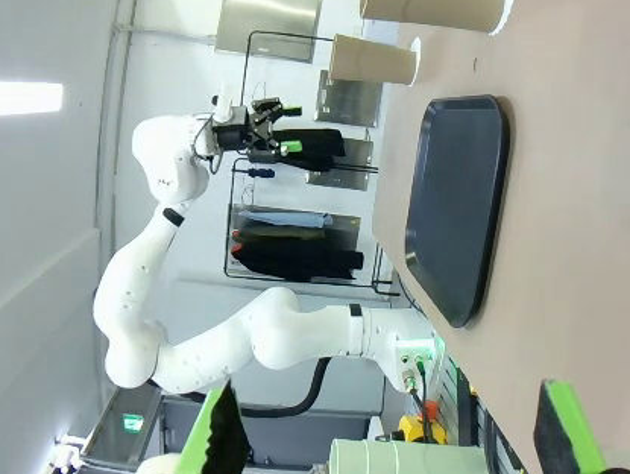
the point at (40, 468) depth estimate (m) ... 3.24
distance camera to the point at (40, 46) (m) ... 2.98
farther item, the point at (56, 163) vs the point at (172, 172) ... point at (56, 163)
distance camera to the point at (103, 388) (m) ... 4.61
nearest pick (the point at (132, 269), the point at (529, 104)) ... point at (529, 104)
